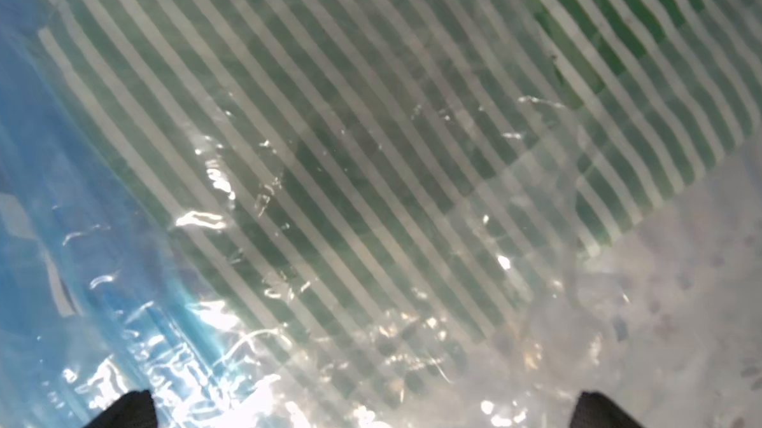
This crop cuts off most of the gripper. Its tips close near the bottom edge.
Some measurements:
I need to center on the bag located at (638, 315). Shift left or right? right
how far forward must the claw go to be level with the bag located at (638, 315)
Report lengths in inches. 3.2in
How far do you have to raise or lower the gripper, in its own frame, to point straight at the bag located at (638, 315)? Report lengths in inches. down 1.8in
